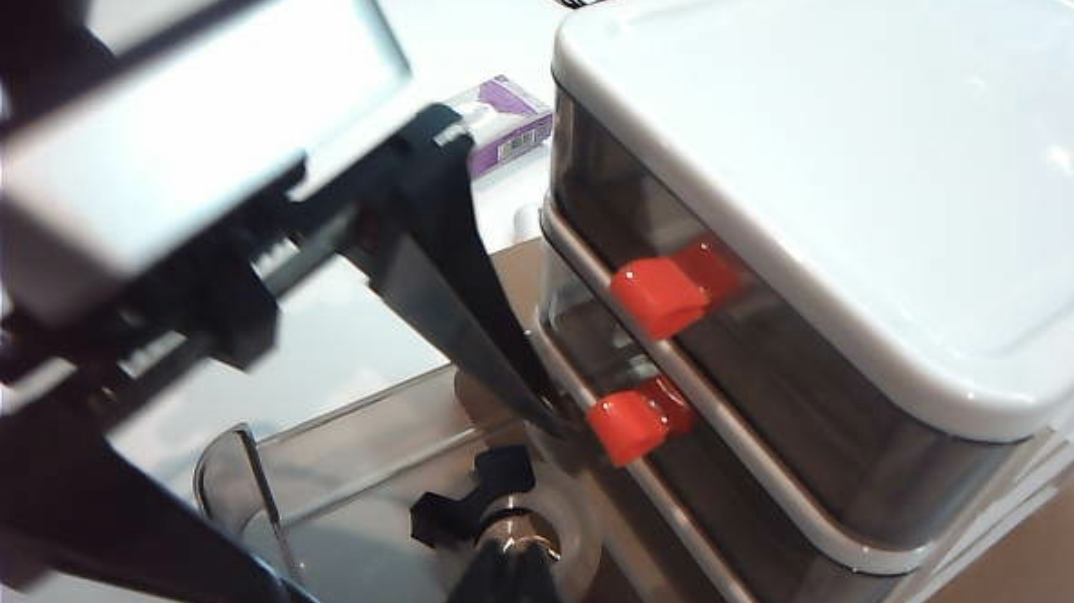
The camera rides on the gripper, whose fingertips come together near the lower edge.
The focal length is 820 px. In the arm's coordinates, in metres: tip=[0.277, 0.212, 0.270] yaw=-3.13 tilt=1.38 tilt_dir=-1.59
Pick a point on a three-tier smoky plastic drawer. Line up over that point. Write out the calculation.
Three-tier smoky plastic drawer: at (855, 202)
Spot straight below the gripper: (510, 598)
Error right in the picture ~ 0.058 m
Error up in the picture ~ 0.079 m
Picture right, in the arm's axes = (cos(yaw), sin(yaw)) = (cos(-3.13), sin(-3.13)) = (-1.000, -0.012)
Picture up, in the arm's axes = (-sin(yaw), cos(yaw)) = (0.012, -1.000)
Move = error right * picture right + error up * picture up = 0.058 * (-1.000, -0.012) + 0.079 * (0.012, -1.000) = (-0.057, -0.080) m
Goal = tip + move = (0.277, 0.212) + (-0.057, -0.080) = (0.220, 0.132) m
Distance to move = sqrt((-0.057)**2 + (-0.080)**2) = 0.098 m
Lined up before the move (within 0.02 m)? 0.098 >= 0.02, so no
